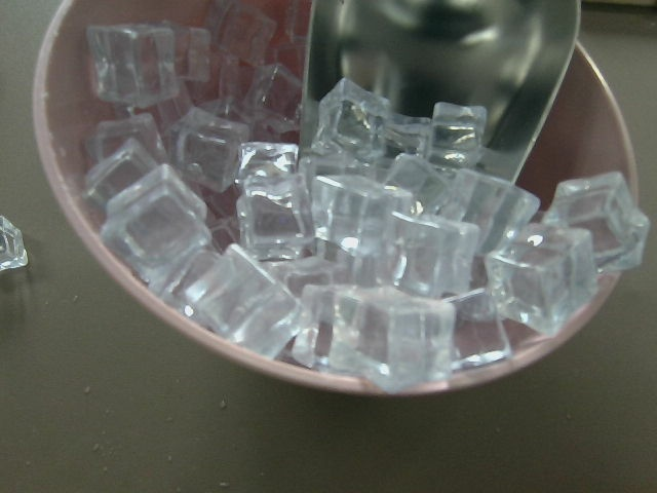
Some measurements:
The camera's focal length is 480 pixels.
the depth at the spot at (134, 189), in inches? 6.0in
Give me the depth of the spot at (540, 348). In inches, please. 5.4in
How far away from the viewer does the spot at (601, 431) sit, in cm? 22.1cm
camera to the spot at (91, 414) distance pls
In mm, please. 225mm
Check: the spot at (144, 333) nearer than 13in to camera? yes
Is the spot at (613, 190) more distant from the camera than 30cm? no
